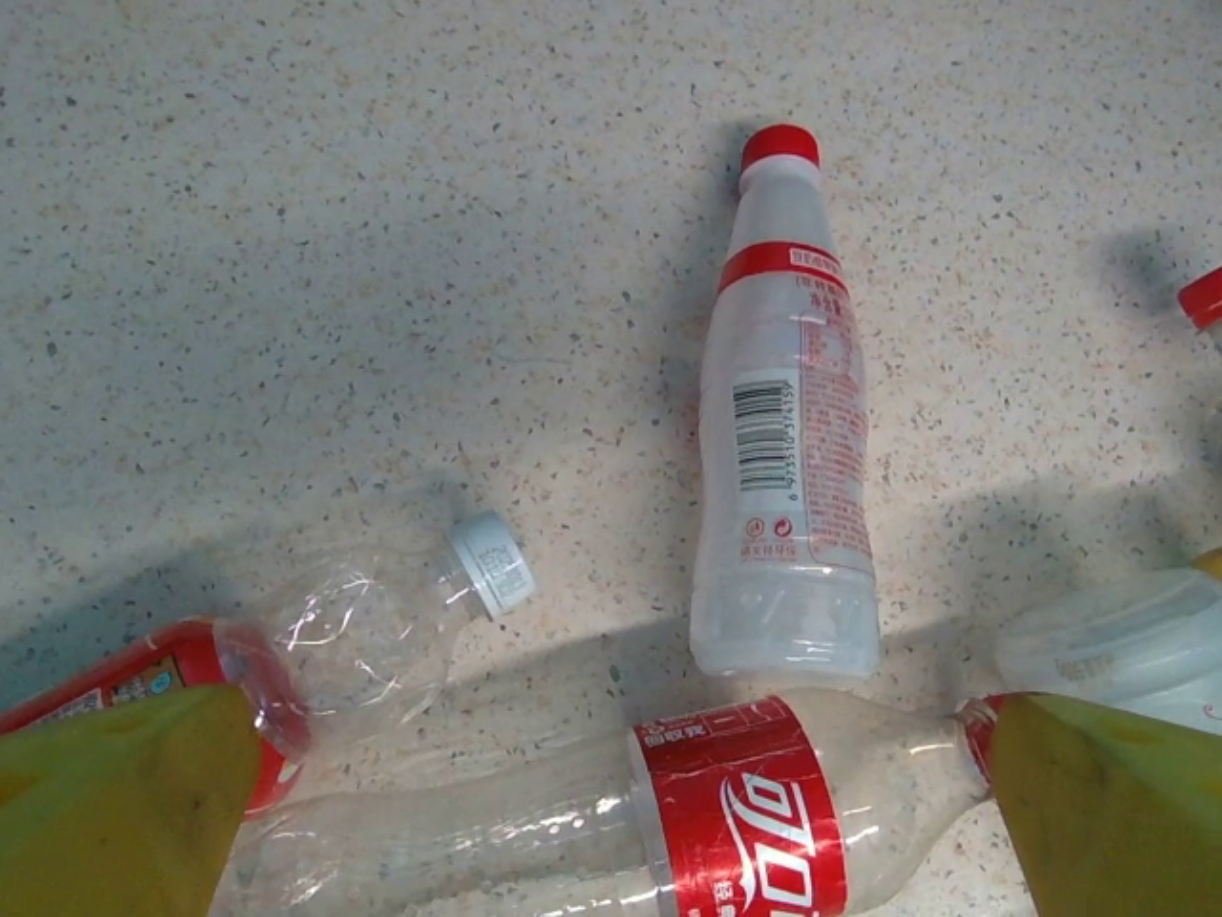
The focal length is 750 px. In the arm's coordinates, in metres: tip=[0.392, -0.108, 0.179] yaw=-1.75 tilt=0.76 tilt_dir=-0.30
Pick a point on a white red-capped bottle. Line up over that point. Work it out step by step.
White red-capped bottle: at (783, 597)
Going straight down, the gripper lands at: (567, 696)
Gap right in the picture ≈ 0.056 m
Gap up in the picture ≈ 0.027 m
Picture right, in the arm's axes = (cos(yaw), sin(yaw)) = (cos(-1.75), sin(-1.75)) = (-0.178, -0.984)
Picture up, in the arm's axes = (-sin(yaw), cos(yaw)) = (0.984, -0.178)
Move = gap right · picture right + gap up · picture up = 0.056 · (-0.178, -0.984) + 0.027 · (0.984, -0.178) = (0.017, -0.060) m
Goal = tip + move = (0.392, -0.108) + (0.017, -0.060) = (0.409, -0.168) m
Length of the move = √(0.017² + (-0.060)²) = 0.062 m
Lined up before the move (within 0.02 m)? 0.062 ≥ 0.02, so no
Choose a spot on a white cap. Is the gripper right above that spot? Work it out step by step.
White cap: at (482, 539)
Going straight down, the gripper lands at: (567, 696)
Gap right in the picture ≈ -0.027 m
Gap up in the picture ≈ 0.045 m
Picture right, in the arm's axes = (cos(yaw), sin(yaw)) = (cos(-1.75), sin(-1.75)) = (-0.178, -0.984)
Picture up, in the arm's axes = (-sin(yaw), cos(yaw)) = (0.984, -0.178)
Move = gap right · picture right + gap up · picture up = -0.027 · (-0.178, -0.984) + 0.045 · (0.984, -0.178) = (0.049, 0.019) m
Goal = tip + move = (0.392, -0.108) + (0.049, 0.019) = (0.441, -0.089) m
Length of the move = √(0.049² + 0.019²) = 0.053 m
Lined up (within 0.02 m)? 0.053 ≥ 0.02, so no
